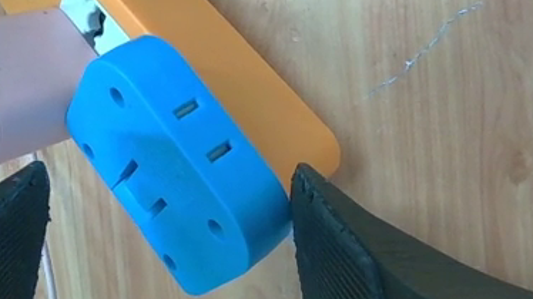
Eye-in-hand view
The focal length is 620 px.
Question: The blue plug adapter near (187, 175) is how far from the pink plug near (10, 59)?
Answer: 6.8 cm.

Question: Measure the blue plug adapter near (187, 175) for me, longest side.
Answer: 6.1 cm.

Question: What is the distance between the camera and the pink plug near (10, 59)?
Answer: 17.6 cm.

